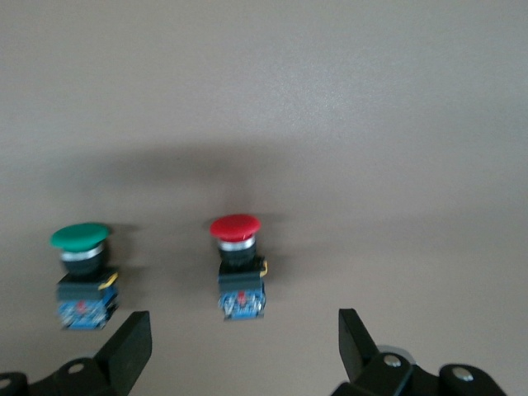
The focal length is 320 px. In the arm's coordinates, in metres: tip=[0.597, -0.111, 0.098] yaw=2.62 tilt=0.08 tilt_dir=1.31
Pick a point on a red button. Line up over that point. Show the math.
Red button: pixel (238, 276)
Going straight down, the gripper lands at: (248, 256)
Gap right in the picture ~ -0.008 m
Gap up in the picture ~ -0.016 m
Picture right, in the arm's axes = (cos(yaw), sin(yaw)) = (cos(2.62), sin(2.62)) = (-0.867, 0.498)
Picture up, in the arm's axes = (-sin(yaw), cos(yaw)) = (-0.498, -0.867)
Move = gap right * picture right + gap up * picture up = -0.008 * (-0.867, 0.498) + (-0.016) * (-0.498, -0.867) = (0.015, 0.010) m
Goal = tip + move = (0.597, -0.111) + (0.015, 0.010) = (0.612, -0.101) m
Length of the move = sqrt(0.015**2 + 0.010**2) = 0.018 m
Lined up before moving (within 0.02 m)? 0.018 < 0.02, so yes
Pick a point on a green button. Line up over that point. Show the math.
Green button: pixel (82, 276)
Going straight down, the gripper lands at: (248, 256)
Gap right in the picture ~ -0.131 m
Gap up in the picture ~ -0.017 m
Picture right, in the arm's axes = (cos(yaw), sin(yaw)) = (cos(2.62), sin(2.62)) = (-0.867, 0.498)
Picture up, in the arm's axes = (-sin(yaw), cos(yaw)) = (-0.498, -0.867)
Move = gap right * picture right + gap up * picture up = -0.131 * (-0.867, 0.498) + (-0.017) * (-0.498, -0.867) = (0.122, -0.050) m
Goal = tip + move = (0.597, -0.111) + (0.122, -0.050) = (0.719, -0.161) m
Length of the move = sqrt(0.122**2 + (-0.050)**2) = 0.132 m
Lined up before moving (within 0.02 m)? 0.132 >= 0.02, so no
